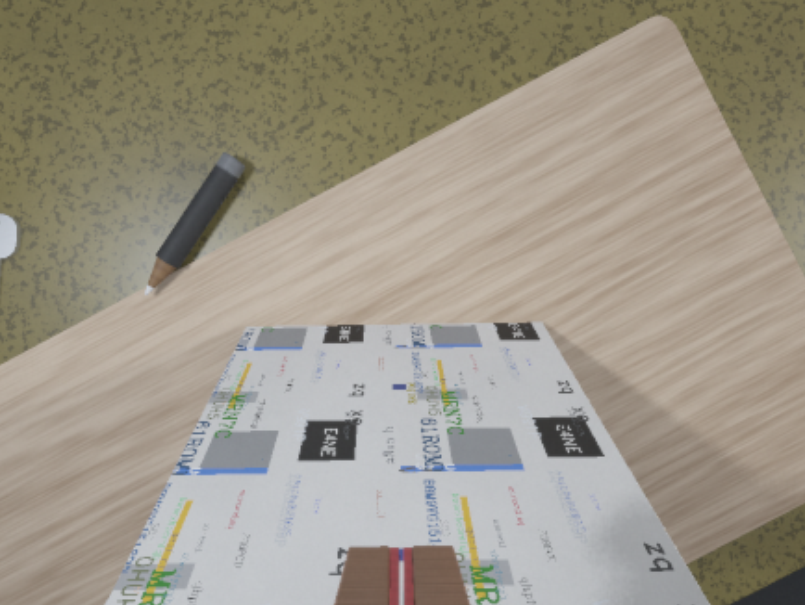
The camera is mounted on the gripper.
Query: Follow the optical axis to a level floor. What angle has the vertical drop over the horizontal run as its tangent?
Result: 88 degrees.
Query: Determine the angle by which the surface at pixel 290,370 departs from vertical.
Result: 24 degrees.
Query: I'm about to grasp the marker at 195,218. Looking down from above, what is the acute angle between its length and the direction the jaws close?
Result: 55 degrees.
